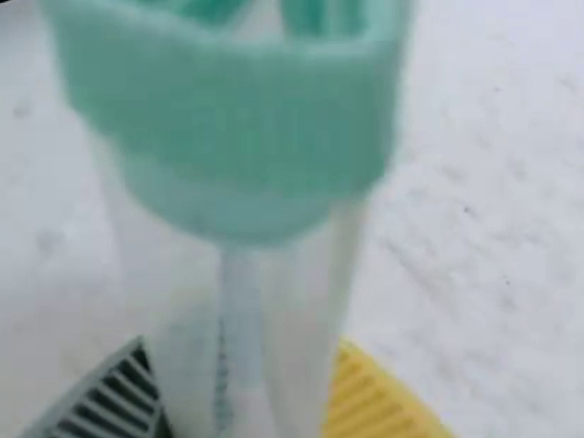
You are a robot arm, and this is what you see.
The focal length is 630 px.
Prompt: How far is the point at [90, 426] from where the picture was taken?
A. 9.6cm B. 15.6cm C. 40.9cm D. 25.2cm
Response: A

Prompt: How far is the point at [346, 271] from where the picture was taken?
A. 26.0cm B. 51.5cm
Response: A

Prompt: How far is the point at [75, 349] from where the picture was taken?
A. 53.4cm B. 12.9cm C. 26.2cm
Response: C

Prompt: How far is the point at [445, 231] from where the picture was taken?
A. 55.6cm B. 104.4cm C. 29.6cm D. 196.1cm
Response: C

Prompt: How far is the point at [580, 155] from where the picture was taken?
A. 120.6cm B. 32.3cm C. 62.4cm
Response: B

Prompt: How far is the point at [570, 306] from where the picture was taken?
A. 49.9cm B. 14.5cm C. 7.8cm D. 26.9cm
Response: D

